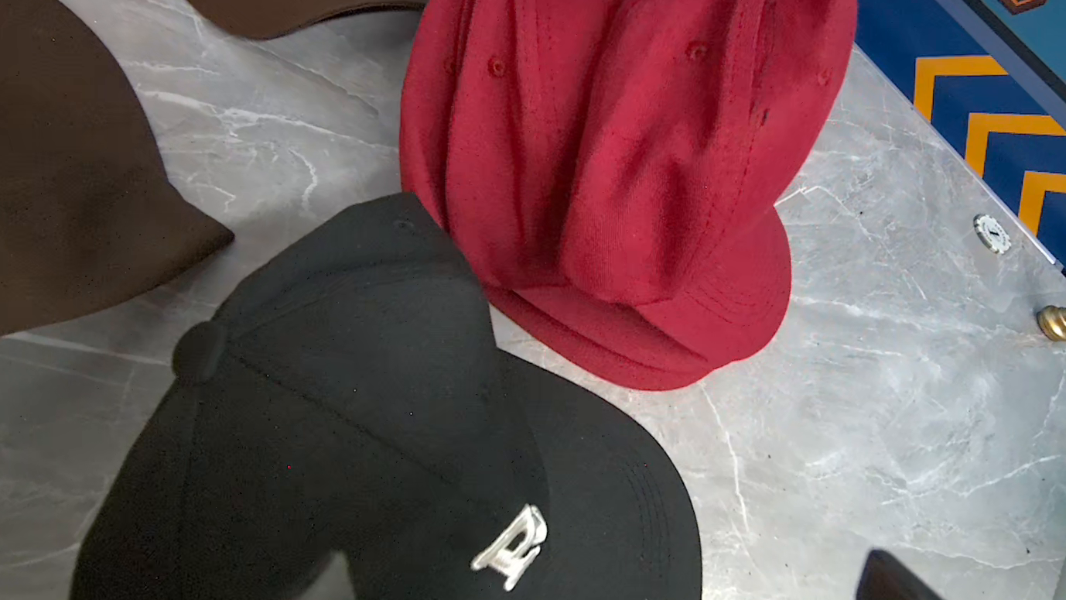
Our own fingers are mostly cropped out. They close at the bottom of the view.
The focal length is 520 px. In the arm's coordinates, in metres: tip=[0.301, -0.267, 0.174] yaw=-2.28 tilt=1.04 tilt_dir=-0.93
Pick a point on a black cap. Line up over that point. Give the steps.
Black cap: pixel (350, 427)
Spot straight below the gripper: (504, 595)
Offset right in the image ~ -0.055 m
Offset up in the image ~ 0.037 m
Image right, in the arm's axes = (cos(yaw), sin(yaw)) = (cos(-2.28), sin(-2.28)) = (-0.651, -0.759)
Image up, in the arm's axes = (-sin(yaw), cos(yaw)) = (0.759, -0.651)
Move = offset right * image right + offset up * image up = -0.055 * (-0.651, -0.759) + 0.037 * (0.759, -0.651) = (0.064, 0.018) m
Target = tip + move = (0.301, -0.267) + (0.064, 0.018) = (0.365, -0.249) m
Distance to move = sqrt(0.064**2 + 0.018**2) = 0.066 m
Already lined up (within 0.02 m)? 0.066 >= 0.02, so no
